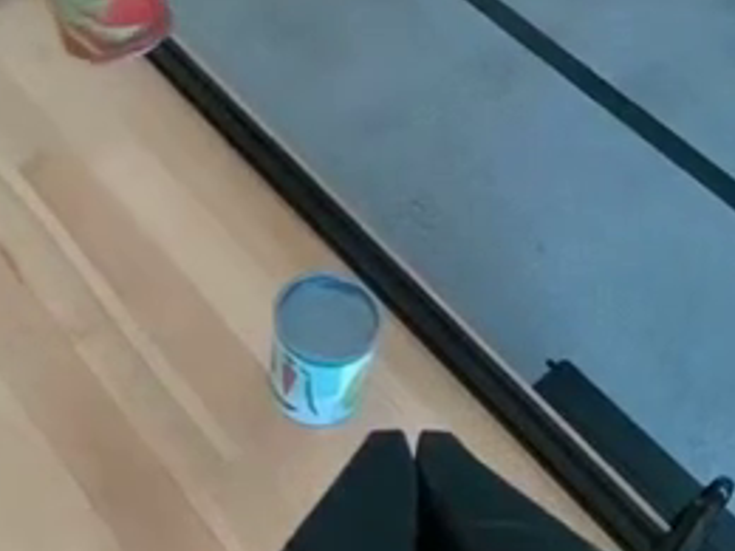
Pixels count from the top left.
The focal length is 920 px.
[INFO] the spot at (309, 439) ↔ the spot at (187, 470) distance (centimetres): 8.0
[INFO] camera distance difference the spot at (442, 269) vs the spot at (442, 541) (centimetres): 169.9
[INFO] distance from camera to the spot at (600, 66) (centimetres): 221.0
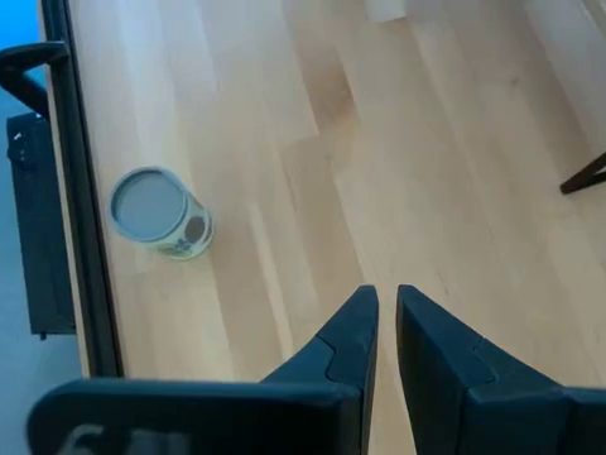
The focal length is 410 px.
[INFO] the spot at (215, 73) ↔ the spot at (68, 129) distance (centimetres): 16.5
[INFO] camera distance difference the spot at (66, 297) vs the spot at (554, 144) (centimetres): 38.1
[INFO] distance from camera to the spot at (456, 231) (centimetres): 40.7
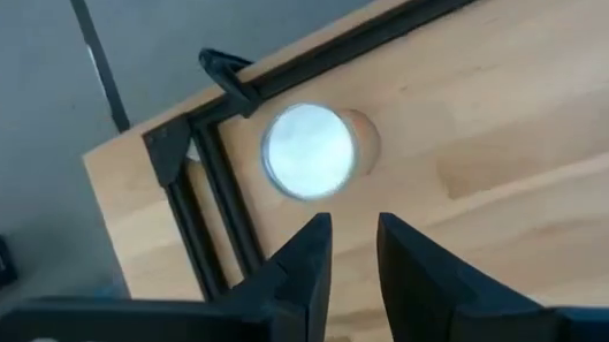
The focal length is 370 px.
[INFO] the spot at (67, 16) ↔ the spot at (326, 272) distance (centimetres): 196.8
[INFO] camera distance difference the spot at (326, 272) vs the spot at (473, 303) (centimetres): 2.1
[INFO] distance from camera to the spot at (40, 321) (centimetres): 3.7
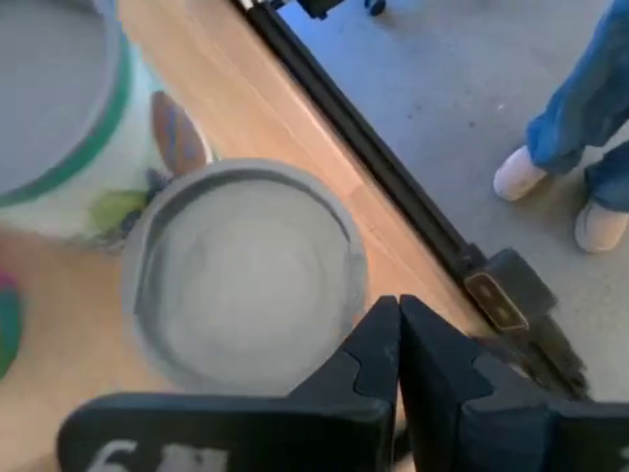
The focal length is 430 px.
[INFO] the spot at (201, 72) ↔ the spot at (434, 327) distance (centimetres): 16.6
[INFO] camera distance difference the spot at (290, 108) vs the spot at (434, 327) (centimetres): 27.5
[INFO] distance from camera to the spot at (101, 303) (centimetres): 17.6
